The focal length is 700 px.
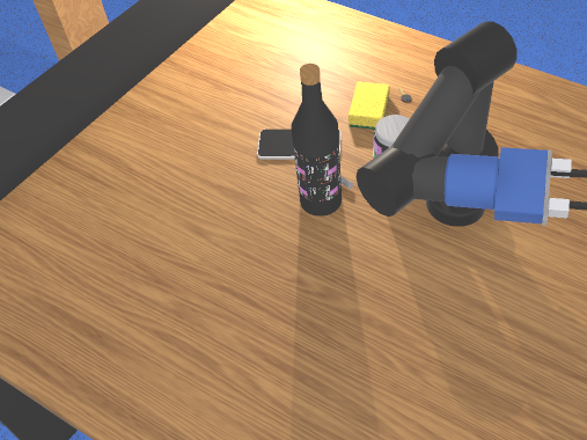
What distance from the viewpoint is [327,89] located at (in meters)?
1.452

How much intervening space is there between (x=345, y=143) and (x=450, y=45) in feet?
1.406

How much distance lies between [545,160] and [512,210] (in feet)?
0.283

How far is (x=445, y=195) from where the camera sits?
0.927 meters

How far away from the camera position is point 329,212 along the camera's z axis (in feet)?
4.067

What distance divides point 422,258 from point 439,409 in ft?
0.868

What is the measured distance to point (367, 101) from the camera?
1372 mm

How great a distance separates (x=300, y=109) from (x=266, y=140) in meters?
0.281

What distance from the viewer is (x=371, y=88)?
139.4 cm

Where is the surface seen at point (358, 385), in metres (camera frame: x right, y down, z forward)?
(0.097, 0.244, 1.039)

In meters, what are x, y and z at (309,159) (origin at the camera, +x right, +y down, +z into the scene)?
(0.027, -0.099, 1.130)

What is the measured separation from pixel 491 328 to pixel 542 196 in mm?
274

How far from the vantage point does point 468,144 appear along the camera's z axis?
1070 mm

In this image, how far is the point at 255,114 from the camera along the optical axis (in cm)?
142.3

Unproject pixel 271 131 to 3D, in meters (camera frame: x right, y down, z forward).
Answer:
(-0.042, -0.174, 1.376)

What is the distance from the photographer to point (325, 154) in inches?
44.26

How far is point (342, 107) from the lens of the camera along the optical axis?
4.642ft
